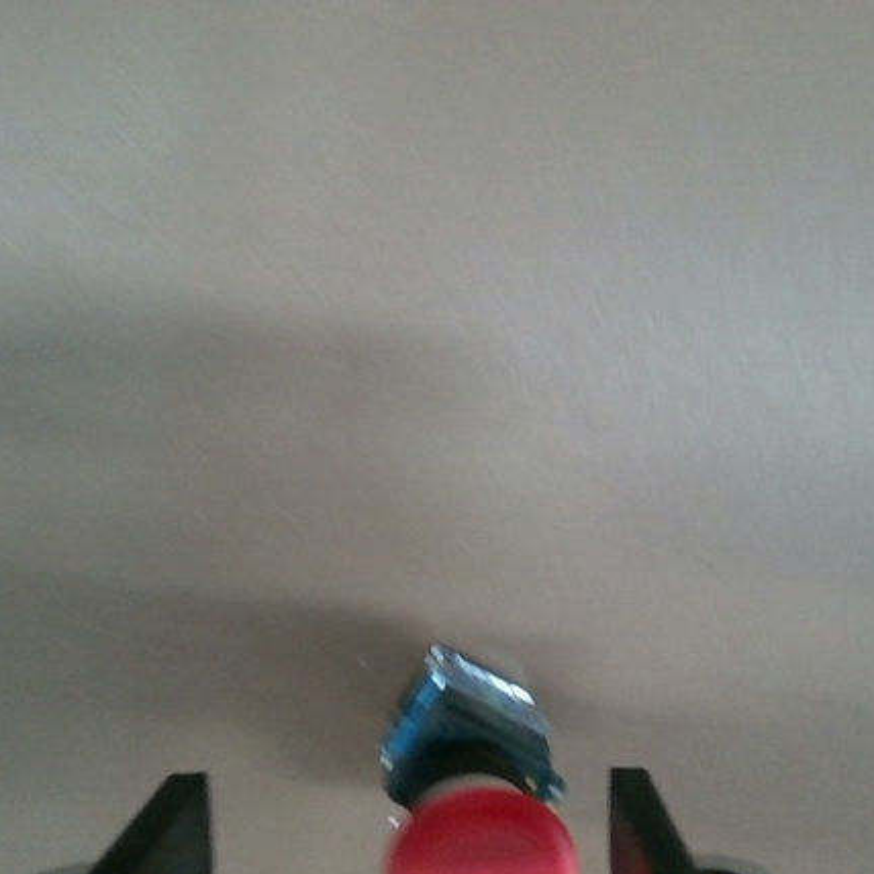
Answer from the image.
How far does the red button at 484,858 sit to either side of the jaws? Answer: Probably 1.5 centimetres to the right.
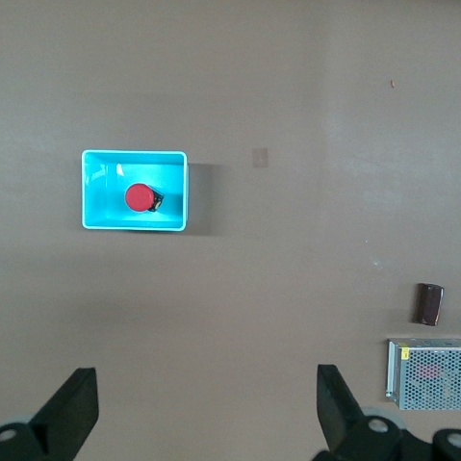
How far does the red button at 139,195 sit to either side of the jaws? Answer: Probably 11.6 centimetres to the left.
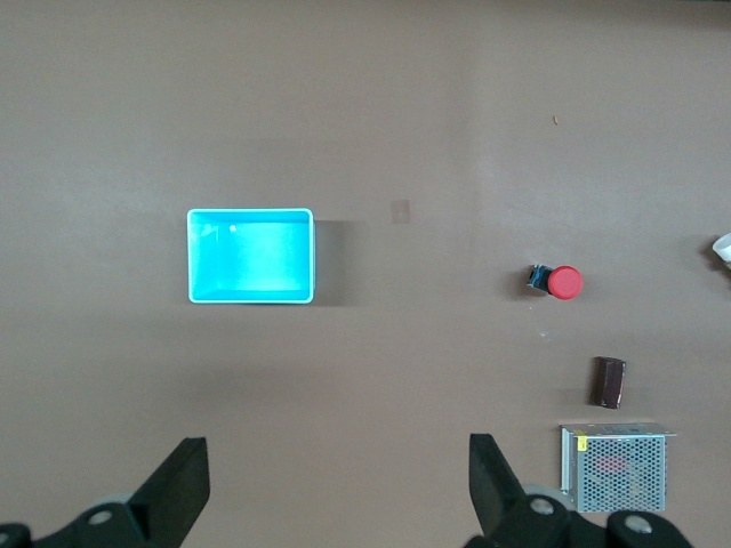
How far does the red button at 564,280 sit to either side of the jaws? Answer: Probably 22.9 centimetres to the right.
